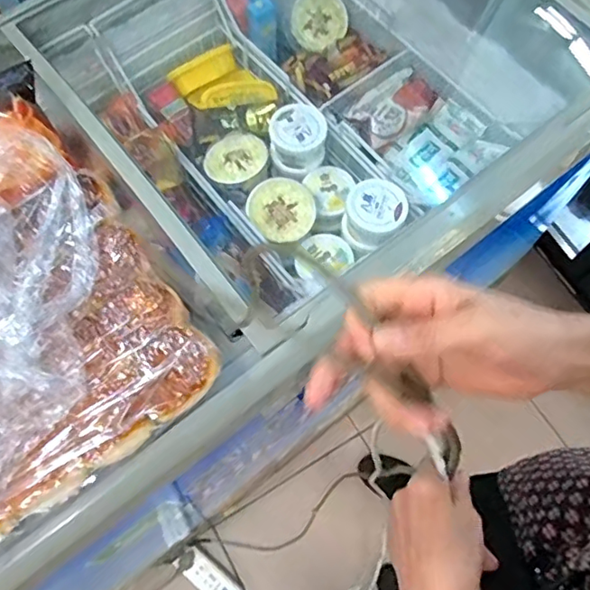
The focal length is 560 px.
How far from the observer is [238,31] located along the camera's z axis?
0.952m

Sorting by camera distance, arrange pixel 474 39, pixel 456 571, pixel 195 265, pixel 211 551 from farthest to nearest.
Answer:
pixel 211 551
pixel 474 39
pixel 195 265
pixel 456 571

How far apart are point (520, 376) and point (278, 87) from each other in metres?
0.741

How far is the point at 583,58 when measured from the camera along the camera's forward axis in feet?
2.356

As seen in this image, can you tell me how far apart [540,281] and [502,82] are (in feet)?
2.494

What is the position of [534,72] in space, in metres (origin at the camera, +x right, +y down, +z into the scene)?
(0.342, -0.318, 0.797)

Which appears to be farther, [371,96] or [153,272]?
[371,96]

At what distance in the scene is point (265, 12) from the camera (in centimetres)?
93.1

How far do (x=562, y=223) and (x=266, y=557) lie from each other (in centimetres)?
105.7

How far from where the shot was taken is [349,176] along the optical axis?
0.881 m

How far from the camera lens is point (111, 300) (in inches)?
20.21

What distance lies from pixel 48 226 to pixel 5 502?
0.803ft

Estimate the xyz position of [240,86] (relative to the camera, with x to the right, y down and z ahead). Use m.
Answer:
(-0.091, -0.348, 0.930)

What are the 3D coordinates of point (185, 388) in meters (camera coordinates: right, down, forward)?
(-0.091, 0.077, 0.468)

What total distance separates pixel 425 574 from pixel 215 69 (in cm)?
85.0

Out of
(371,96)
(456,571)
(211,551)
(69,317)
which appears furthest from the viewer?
(211,551)

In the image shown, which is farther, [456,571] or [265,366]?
[265,366]

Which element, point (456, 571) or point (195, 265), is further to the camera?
point (195, 265)

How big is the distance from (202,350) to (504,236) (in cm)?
115.1

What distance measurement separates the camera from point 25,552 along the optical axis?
1.593 feet

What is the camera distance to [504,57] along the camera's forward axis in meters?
0.824

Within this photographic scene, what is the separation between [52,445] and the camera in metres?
0.468

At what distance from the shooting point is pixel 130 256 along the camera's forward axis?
52.2 centimetres
